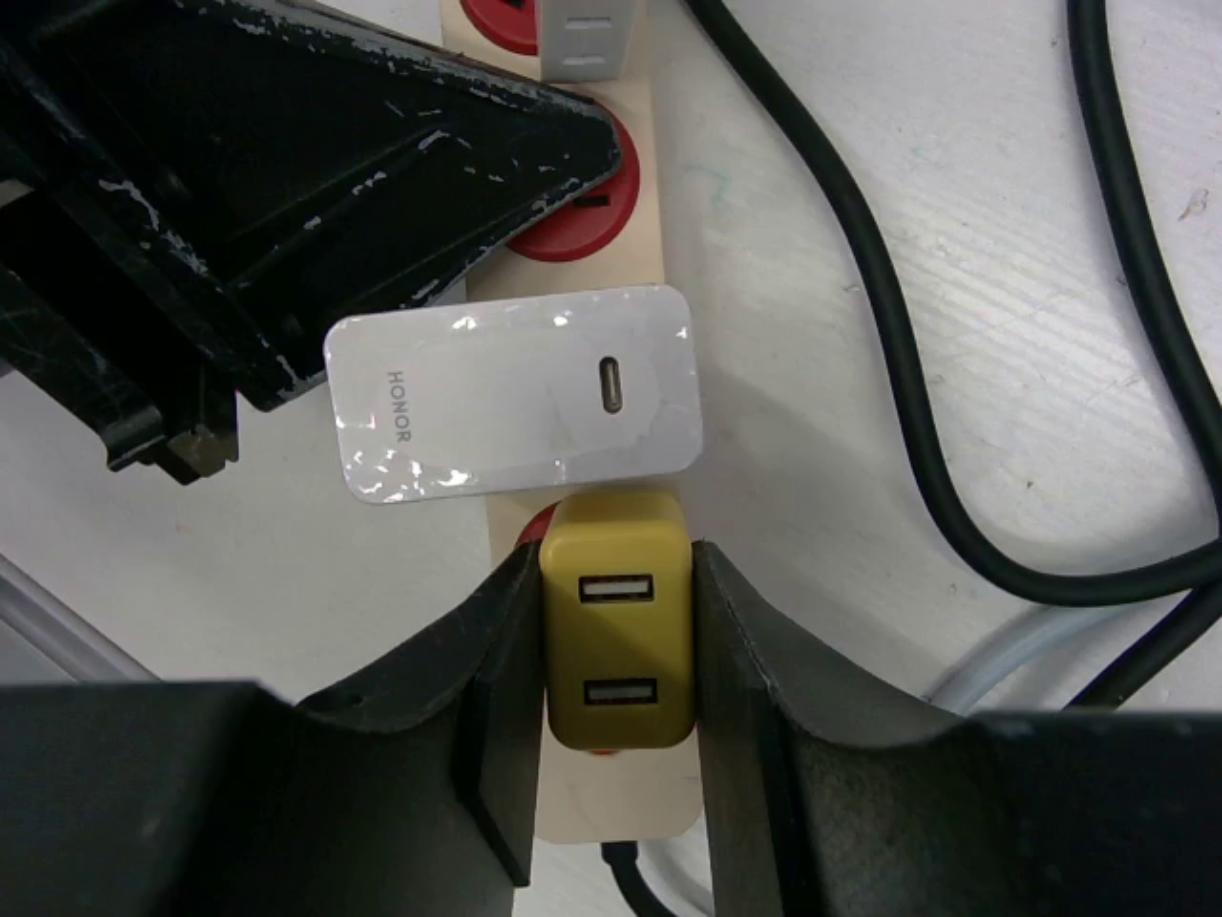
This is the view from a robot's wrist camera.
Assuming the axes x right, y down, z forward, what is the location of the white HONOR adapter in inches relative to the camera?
(-0.6, -0.5, 4.4)

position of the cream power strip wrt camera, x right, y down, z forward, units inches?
(0.0, 2.9, 6.8)

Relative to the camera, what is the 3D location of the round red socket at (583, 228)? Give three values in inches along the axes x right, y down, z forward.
(-0.4, -2.0, 6.3)

